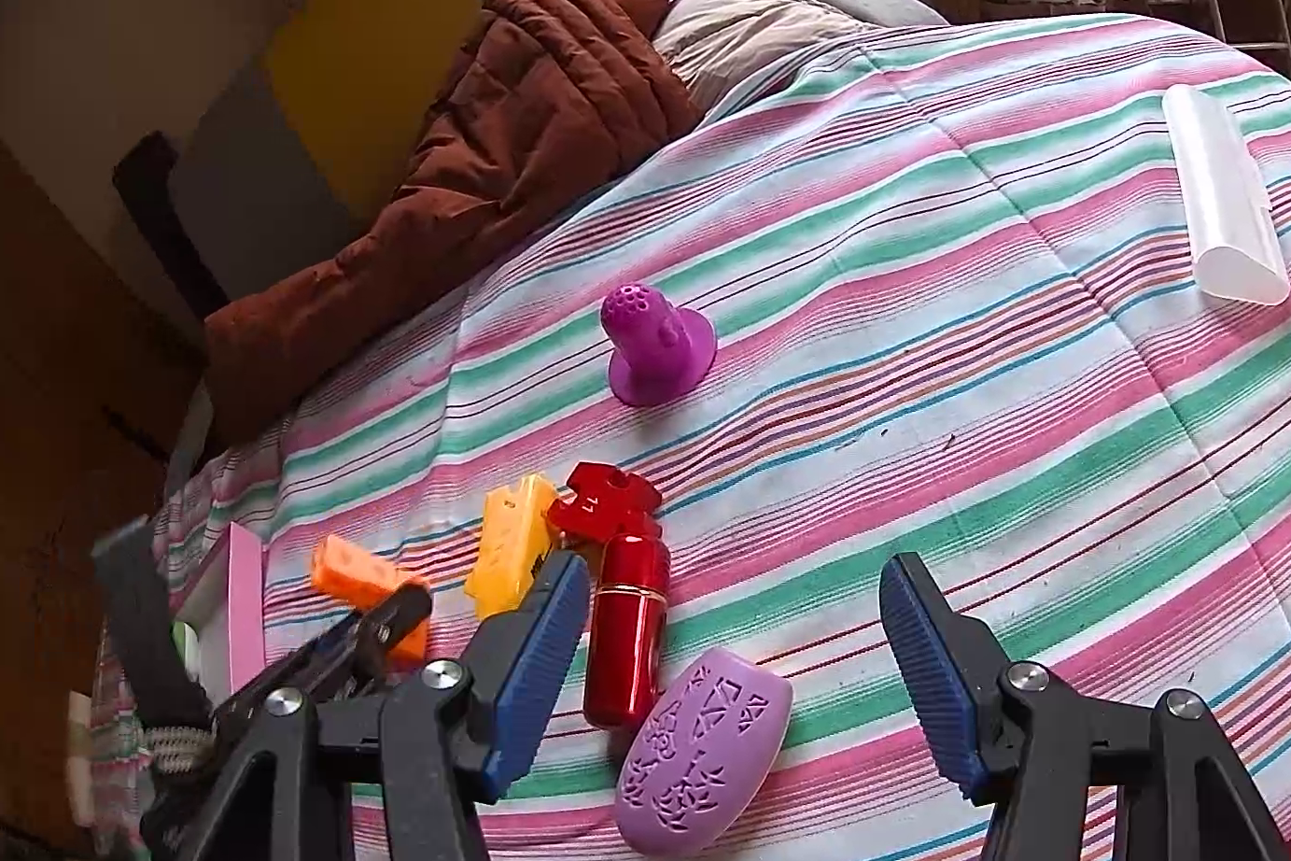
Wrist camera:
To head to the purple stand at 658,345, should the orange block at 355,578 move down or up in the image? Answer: up
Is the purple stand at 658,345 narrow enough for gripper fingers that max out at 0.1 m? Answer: yes
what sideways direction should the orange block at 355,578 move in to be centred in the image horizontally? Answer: right
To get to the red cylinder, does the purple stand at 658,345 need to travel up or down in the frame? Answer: down
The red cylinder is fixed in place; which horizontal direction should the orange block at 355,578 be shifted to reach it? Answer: right
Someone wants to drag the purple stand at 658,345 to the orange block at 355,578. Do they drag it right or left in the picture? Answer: left
